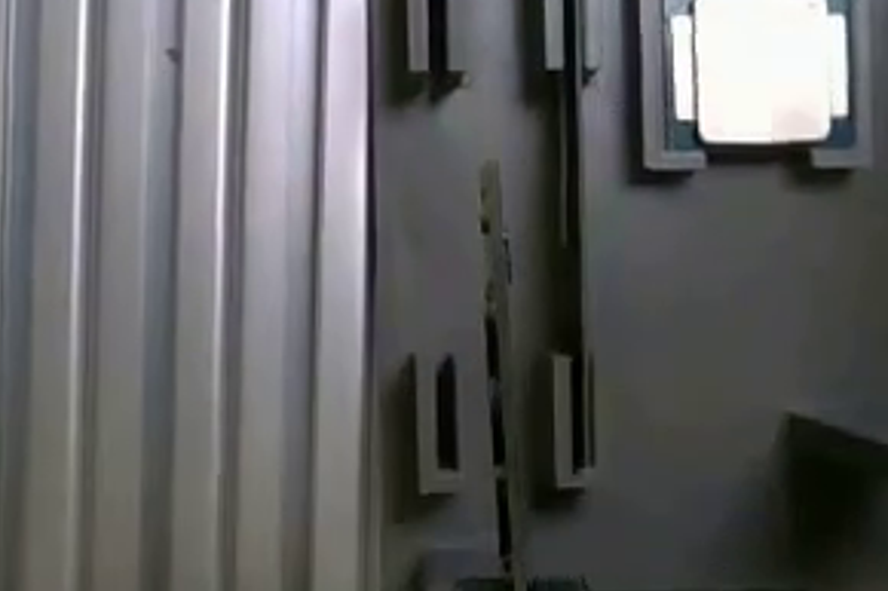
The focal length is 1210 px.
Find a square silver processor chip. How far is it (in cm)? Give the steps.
Position in the image: (773, 47)
Edge pixels: (675, 67), (846, 67)
Size in pixels = 846 - 675 = 171 px
Actual size ≈ 4.9 cm
Distance = focal length · actual size / size in pixels = 1210 · 4.9 / 171 = 34.7 cm
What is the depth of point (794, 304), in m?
0.345
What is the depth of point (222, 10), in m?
0.342
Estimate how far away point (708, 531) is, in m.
0.342
